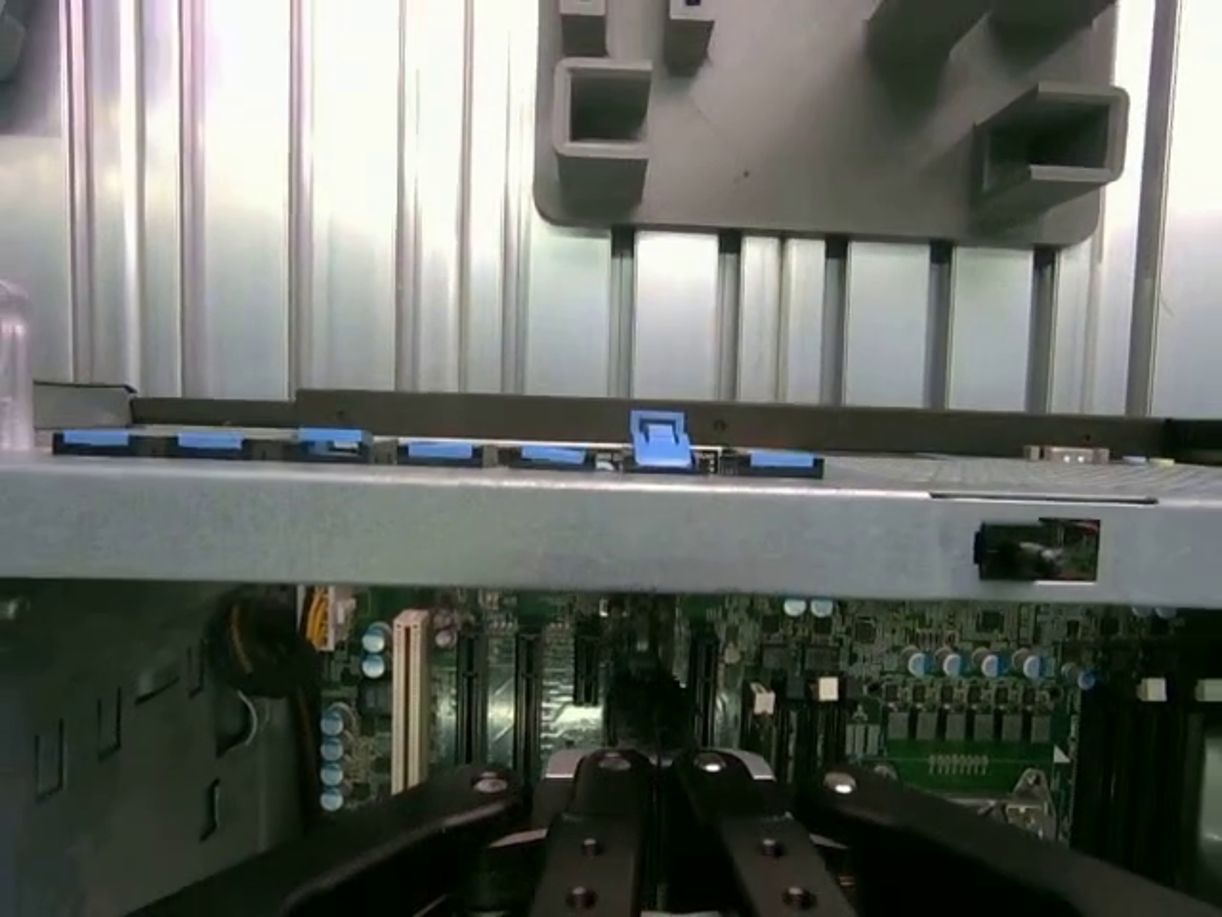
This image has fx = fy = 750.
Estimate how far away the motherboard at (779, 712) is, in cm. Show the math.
Actual span ≈ 27.4 cm
Edges: (322, 698), (1077, 722)
Span in pixels = √((1077 - 322)² + (722 - 698)²) = 755 px
Distance from the camera = focal length · actual span / span in pixels = 750 · 27.4 / 755 = 27.2 cm
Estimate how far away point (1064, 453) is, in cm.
25.5
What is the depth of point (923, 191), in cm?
27.4
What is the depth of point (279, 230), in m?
0.27
